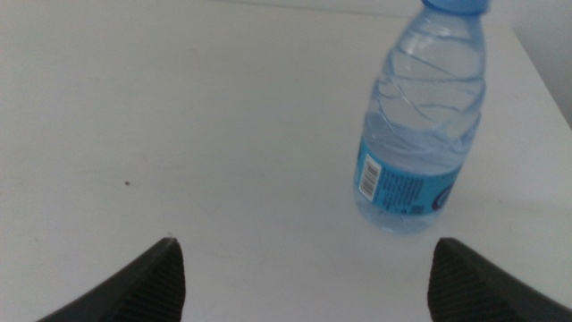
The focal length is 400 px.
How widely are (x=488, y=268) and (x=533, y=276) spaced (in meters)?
0.201

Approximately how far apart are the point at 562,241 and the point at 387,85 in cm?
17.4

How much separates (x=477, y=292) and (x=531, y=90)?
407mm

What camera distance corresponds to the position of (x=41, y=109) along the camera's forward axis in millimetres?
363

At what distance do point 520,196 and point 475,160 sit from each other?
0.147ft

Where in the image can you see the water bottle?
[418,125]

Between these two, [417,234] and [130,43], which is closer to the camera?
[417,234]

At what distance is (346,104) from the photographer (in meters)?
0.395

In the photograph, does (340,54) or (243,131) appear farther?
(340,54)

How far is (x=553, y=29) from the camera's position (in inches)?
20.32

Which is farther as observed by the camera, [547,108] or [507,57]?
[507,57]

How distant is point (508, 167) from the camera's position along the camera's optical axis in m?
0.329

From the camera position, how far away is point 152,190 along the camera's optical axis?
0.299 meters

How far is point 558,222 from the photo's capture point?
0.288m

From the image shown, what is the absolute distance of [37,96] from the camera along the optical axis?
0.378m

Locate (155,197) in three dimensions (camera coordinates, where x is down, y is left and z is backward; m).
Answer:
(0.026, 0.094, -0.294)

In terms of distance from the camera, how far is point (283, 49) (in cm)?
47.1

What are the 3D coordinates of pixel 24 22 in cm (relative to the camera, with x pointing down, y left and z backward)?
(-16.3, 30.9, -47.8)
